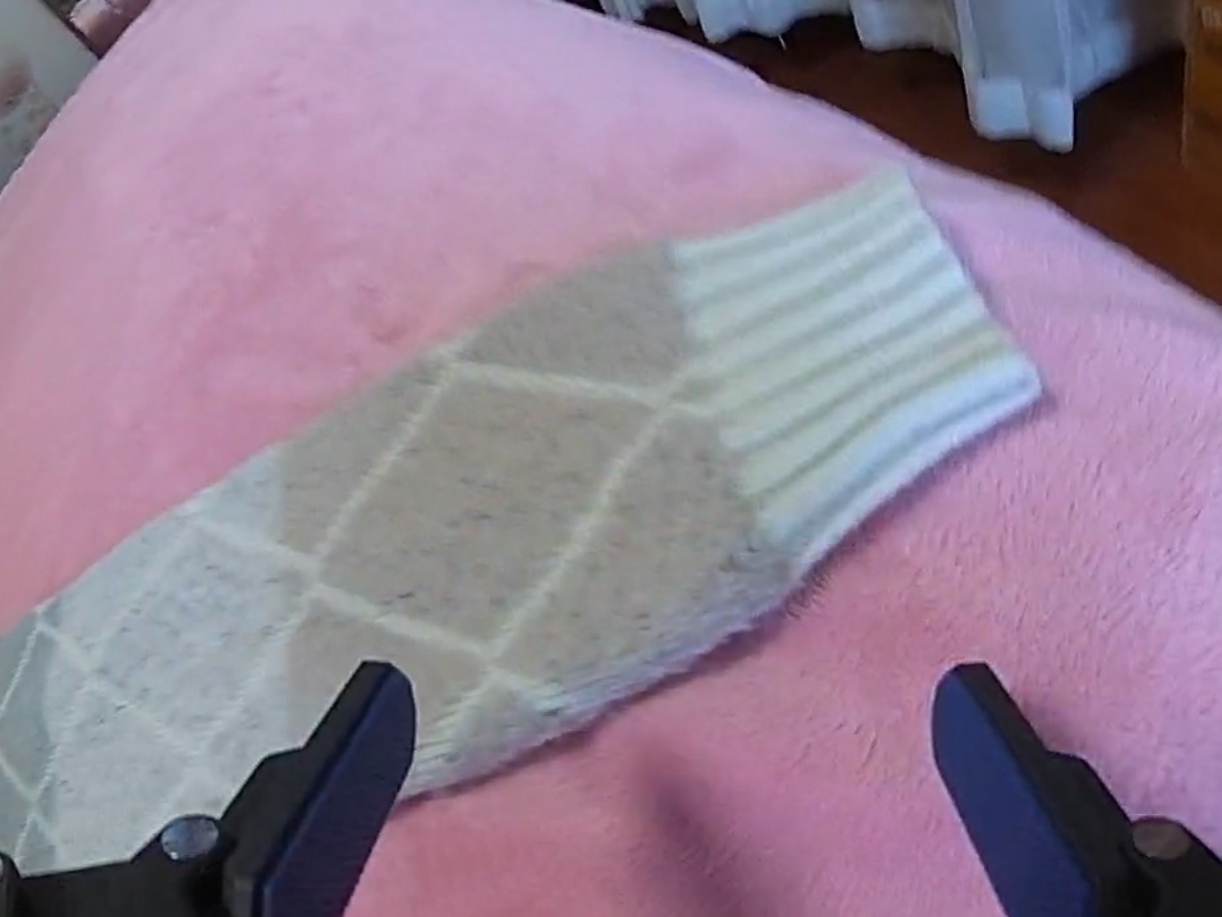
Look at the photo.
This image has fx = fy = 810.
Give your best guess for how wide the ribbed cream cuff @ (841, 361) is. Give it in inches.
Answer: 2.5 in.
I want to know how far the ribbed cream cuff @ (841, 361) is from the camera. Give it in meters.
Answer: 0.163 m.
